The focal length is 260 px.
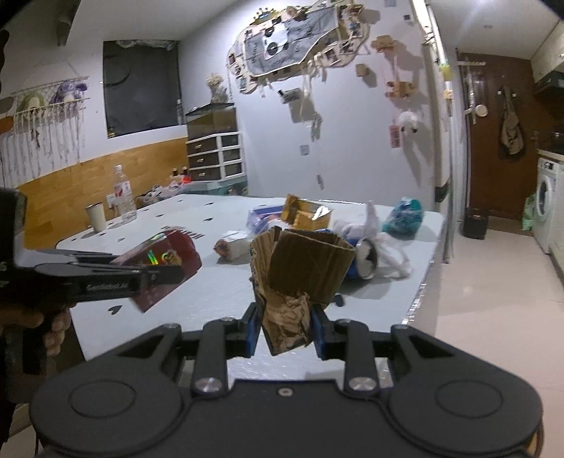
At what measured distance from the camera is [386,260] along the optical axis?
35.8cm

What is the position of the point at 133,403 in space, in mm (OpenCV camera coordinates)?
(-35, 36, 43)

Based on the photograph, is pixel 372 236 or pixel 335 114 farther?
pixel 335 114

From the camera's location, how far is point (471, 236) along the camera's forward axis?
2098 millimetres

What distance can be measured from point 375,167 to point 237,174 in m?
0.891

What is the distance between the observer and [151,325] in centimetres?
30.9

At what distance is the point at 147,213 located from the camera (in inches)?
39.17

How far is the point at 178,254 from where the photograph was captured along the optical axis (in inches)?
9.89

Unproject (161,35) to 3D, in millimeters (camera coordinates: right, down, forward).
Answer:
(-1005, -1668, 1409)

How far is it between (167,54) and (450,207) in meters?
2.528

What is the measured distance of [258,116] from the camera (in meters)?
1.449

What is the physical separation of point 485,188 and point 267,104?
2618 millimetres

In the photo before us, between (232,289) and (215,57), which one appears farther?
(215,57)

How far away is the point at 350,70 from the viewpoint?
101.5 centimetres

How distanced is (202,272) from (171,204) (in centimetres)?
75.8

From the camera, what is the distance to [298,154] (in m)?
1.386

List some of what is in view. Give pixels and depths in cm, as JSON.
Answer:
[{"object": "plastic bottle", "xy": [122, 197], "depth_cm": 86.2}, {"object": "cup", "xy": [95, 217], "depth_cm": 81.3}, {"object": "teal bag", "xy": [404, 215], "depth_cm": 45.9}]

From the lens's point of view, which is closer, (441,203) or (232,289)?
(232,289)
